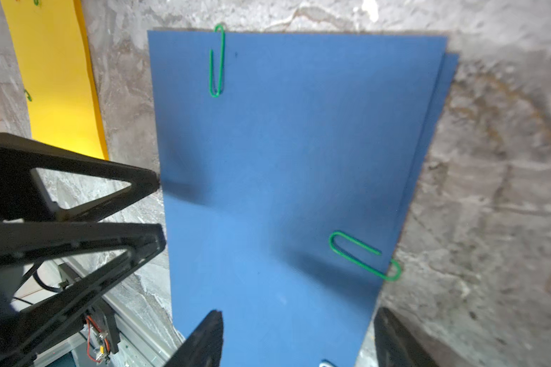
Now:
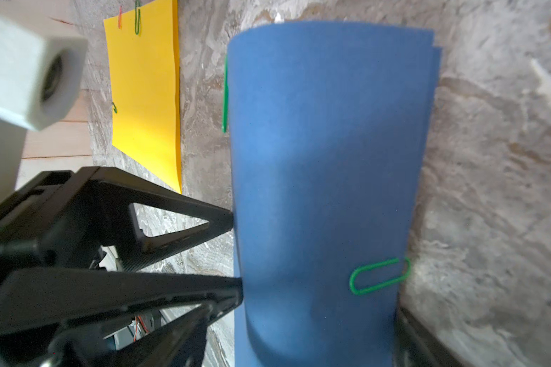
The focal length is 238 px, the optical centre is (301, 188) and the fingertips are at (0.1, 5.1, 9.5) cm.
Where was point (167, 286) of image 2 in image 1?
[70, 232]
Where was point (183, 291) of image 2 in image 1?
[91, 237]
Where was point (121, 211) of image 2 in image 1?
[22, 178]
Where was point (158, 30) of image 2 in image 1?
out of view
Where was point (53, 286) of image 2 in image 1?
out of view
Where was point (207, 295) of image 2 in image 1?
[121, 240]
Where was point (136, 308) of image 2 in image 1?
[34, 257]
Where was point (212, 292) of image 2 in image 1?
[127, 237]
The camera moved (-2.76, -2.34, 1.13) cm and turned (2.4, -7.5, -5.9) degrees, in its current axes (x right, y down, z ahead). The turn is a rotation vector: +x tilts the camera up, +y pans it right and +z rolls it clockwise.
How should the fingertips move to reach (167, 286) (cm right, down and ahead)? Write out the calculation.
Match in image 1: (70, 232)
Lens distortion: small
With the camera's turn undone = (70, 232) rotated by (-2.4, 7.5, 5.9) degrees = (119, 217)
Parallax in y = 217 - 286 = -69 px
Pixels from centre = 217 - 188 = 29 px
Depth = (focal length * move down - pixels from centre * move ahead) / parallax = (238 * (-2.34) - 29 * 1.13) / (-69) = (-556.92 - 32.77) / (-69) = -589.69 / (-69) = 8.5 cm
Right of the camera: about -4.8 cm
Down from the camera: about 3.3 cm
From the fingertips = (right, down, depth) - fingertips = (-4.8, 3.3, 8.5) - (0.1, 5.1, 9.5) = (-4.9, -1.8, -1.0) cm
Would closing now pinch that exact spot? no
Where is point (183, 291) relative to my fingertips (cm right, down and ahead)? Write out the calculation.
Match in image 1: (91, 237)
Lens distortion: small
With the camera's turn undone = (91, 237) rotated by (-2.4, 7.5, 5.9) degrees = (136, 224)
Parallax in y = 224 - 291 = -67 px
Pixels from centre = 224 - 188 = 36 px
Depth = (focal length * move down - pixels from centre * move ahead) / parallax = (238 * (-2.34) - 36 * 1.13) / (-67) = (-556.92 - 40.68) / (-67) = -597.6 / (-67) = 8.9 cm
Right of the camera: about -4.4 cm
Down from the camera: about 3.6 cm
From the fingertips = (right, down, depth) - fingertips = (-4.4, 3.6, 8.9) - (0.1, 5.1, 9.5) = (-4.5, -1.5, -0.6) cm
Would closing now pinch that exact spot? maybe
